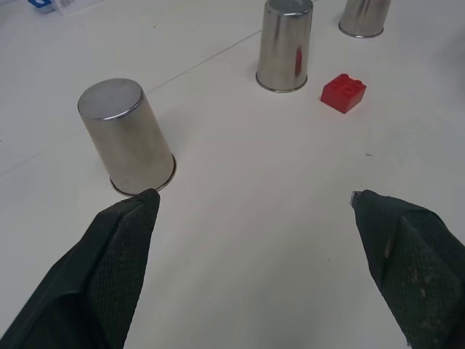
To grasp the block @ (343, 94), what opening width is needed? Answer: 38 mm.
